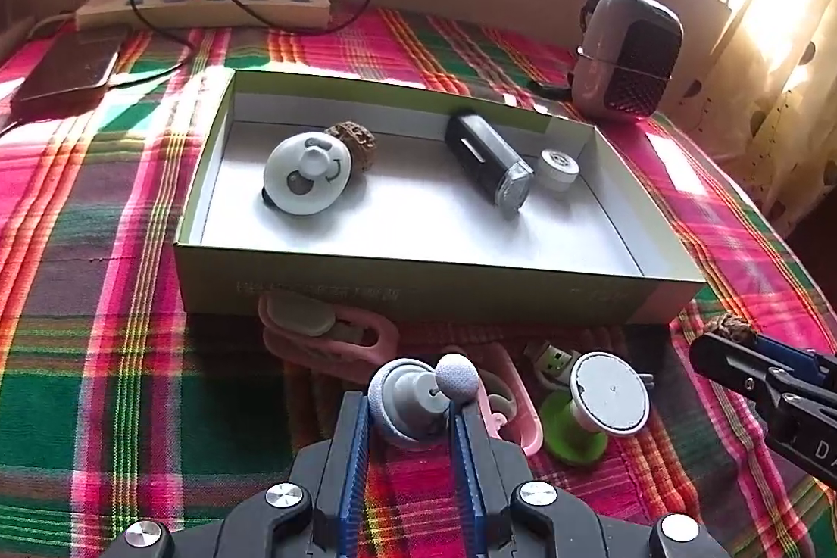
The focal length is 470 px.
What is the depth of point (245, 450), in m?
0.137
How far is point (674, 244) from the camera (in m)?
0.225
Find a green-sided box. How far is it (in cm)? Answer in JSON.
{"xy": [423, 294], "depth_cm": 17.5}
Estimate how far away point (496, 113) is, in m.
0.278
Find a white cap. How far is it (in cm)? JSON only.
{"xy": [559, 166], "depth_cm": 27.1}
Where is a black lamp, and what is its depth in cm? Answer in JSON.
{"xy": [487, 158], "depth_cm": 24.7}
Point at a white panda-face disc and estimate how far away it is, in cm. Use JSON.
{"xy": [307, 173], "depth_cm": 20.5}
